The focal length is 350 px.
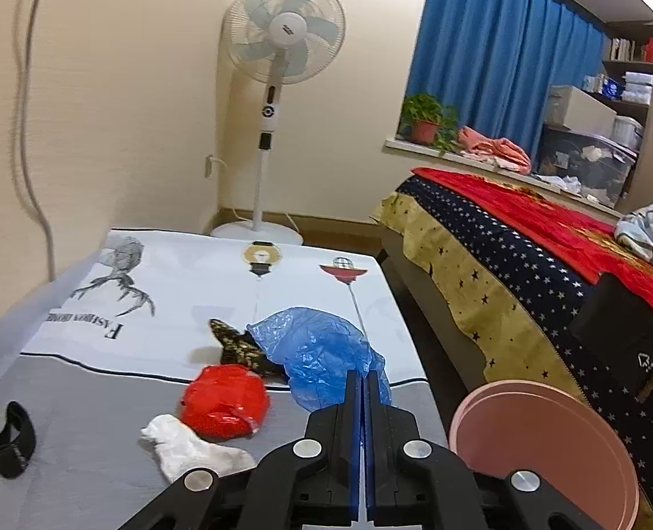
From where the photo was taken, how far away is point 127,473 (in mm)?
202

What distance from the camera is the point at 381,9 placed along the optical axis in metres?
1.260

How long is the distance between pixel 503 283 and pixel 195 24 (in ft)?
3.185

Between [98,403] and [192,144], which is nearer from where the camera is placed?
[98,403]

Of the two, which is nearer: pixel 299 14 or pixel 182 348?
pixel 182 348

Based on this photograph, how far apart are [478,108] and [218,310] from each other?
2.308 metres

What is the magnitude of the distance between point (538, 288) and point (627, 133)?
8.016 feet

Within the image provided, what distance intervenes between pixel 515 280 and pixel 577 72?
8.929 feet

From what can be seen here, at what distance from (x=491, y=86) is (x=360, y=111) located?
1.228m

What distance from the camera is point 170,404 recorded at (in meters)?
0.278

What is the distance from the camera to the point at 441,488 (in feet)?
0.189

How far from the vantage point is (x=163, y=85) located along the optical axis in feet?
2.158

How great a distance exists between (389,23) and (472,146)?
0.797 m

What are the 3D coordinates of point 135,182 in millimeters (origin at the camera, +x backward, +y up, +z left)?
(-629, 175, 396)

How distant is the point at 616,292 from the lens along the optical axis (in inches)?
6.67

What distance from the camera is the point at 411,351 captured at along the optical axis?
0.387 meters

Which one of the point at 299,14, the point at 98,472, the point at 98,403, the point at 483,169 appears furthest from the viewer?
the point at 483,169

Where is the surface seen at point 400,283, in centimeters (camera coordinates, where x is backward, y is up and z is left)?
(-129.7, -6.9, -27.8)

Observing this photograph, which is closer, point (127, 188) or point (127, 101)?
point (127, 101)

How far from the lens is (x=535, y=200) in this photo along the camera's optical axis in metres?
1.025

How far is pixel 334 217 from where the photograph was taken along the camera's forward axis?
5.546 feet

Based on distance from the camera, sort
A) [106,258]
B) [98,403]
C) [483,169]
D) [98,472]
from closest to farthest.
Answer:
[98,472], [98,403], [106,258], [483,169]

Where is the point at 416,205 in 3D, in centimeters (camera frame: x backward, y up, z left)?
(-100.7, 18.0, -26.5)
